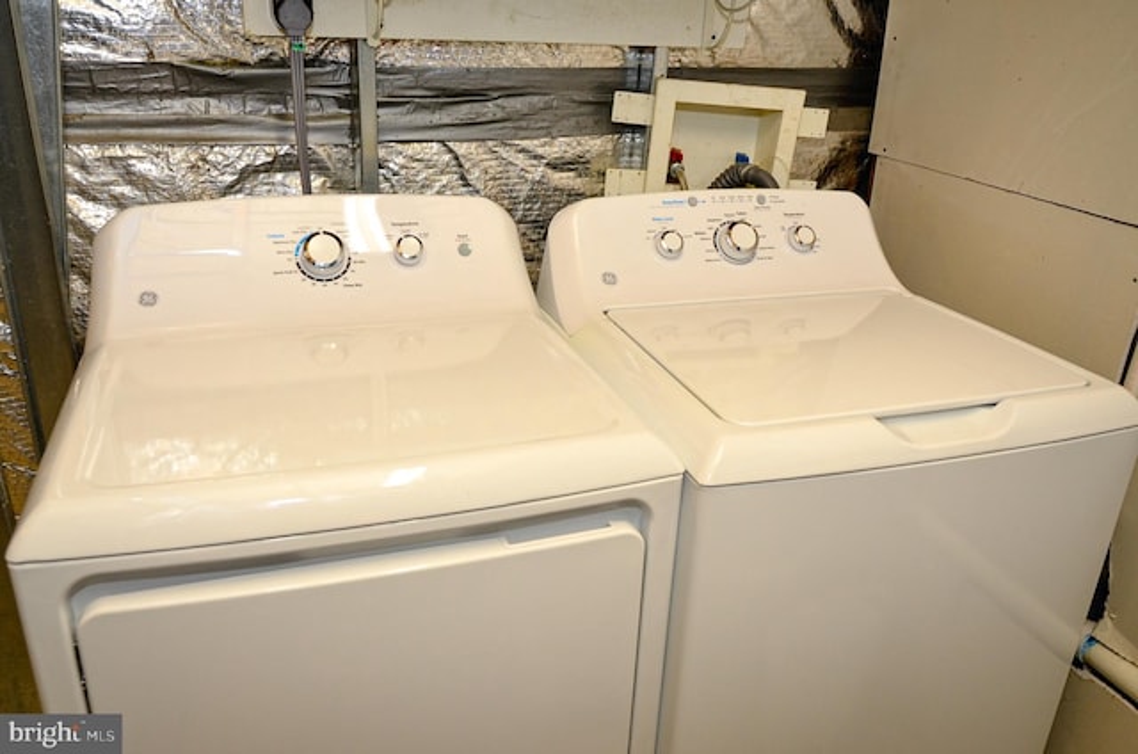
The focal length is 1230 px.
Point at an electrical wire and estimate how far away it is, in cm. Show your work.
Pixel: (299, 109)
Edge pixels: (294, 38), (306, 192)
Size in the image = sqrt((306 - 294)**2 + (192 - 38)**2) = 154 px
Real size ~ 26.0 cm
Distance from the camera = focal length * real size / size in the image = 1230 * 26.0 / 154 = 207.7 cm
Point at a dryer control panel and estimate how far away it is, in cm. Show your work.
Pixel: (304, 264)
Edge pixels: (95, 274), (521, 253)
Size in the image = sqrt((521 - 95)**2 + (274 - 253)**2) = 427 px
Real size ~ 66.0 cm
Distance from the camera = focal length * real size / size in the image = 1230 * 66.0 / 427 = 190.1 cm
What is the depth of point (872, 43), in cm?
253.9
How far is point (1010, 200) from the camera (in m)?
2.178
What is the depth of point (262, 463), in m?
1.478
